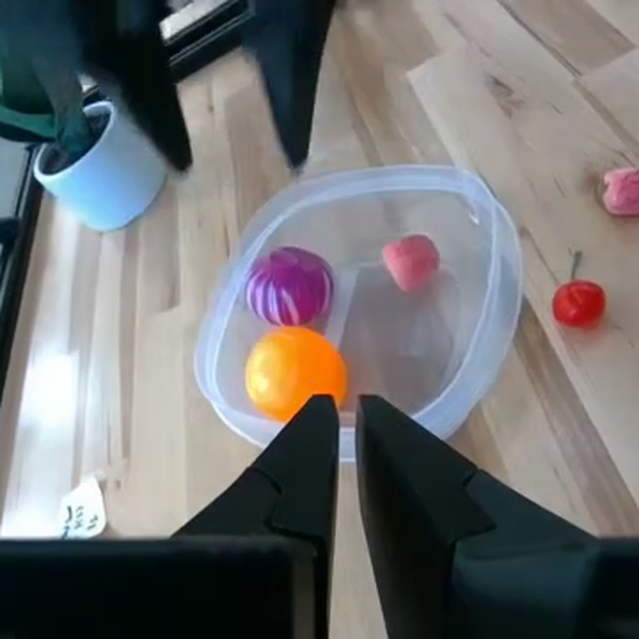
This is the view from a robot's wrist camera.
Moving straight along its axis, the tool tip reaches the level of the red fruit at (579, 295) after 16 centimetres.
The gap between the jaw tips and the container at (423, 339) is about 21 centimetres.
In camera coordinates, the orange ball has a depth of 30 centimetres.
